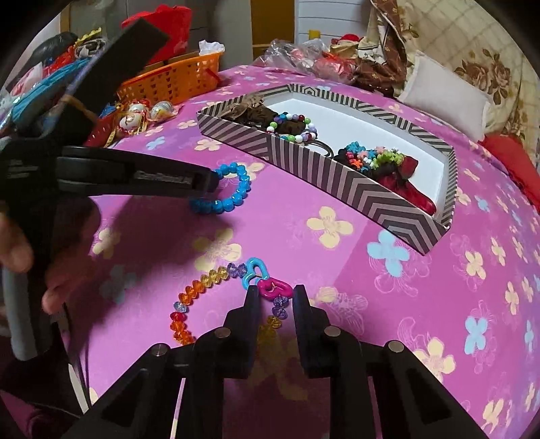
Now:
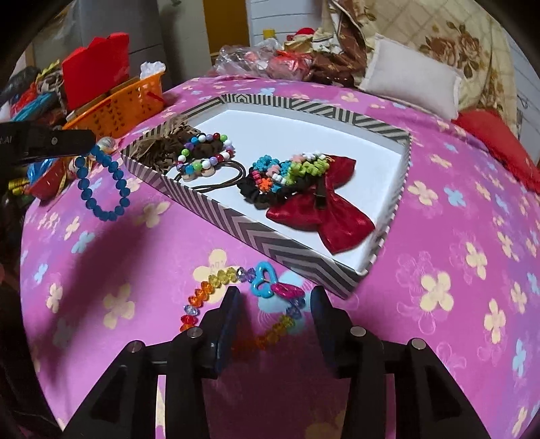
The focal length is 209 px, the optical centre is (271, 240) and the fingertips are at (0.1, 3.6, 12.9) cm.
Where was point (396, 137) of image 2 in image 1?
[442, 149]
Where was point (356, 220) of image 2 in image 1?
[426, 201]
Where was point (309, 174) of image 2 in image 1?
[395, 162]
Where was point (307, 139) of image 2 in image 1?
[374, 137]
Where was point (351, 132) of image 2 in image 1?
[405, 138]
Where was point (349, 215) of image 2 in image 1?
[421, 197]
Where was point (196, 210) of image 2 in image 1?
[304, 172]
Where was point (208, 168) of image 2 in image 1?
[300, 142]
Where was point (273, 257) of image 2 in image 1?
[376, 217]
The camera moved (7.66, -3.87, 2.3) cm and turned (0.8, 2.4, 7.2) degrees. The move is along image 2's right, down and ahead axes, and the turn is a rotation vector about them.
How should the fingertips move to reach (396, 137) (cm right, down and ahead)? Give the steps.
In image 1: (442, 149)
Lens distortion: too large to triangulate
Depth ≈ 21.1 cm
Right of the camera ≈ 16.2 cm
Down from the camera ≈ -13.2 cm
From the fingertips = (right, down, depth) - fingertips = (16.2, -13.2, 21.1) - (0.1, 3.6, 12.9) = (16.1, -16.8, 8.2) cm
Between the fingers? no
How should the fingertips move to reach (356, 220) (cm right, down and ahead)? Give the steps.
In image 1: (426, 201)
Lens distortion: too large to triangulate
Depth ≈ 14.4 cm
Right of the camera ≈ 6.3 cm
Down from the camera ≈ -1.5 cm
From the fingertips = (right, down, depth) - fingertips = (6.3, -1.5, 14.4) - (0.1, 3.6, 12.9) = (6.2, -5.1, 1.5) cm
Between the fingers? no
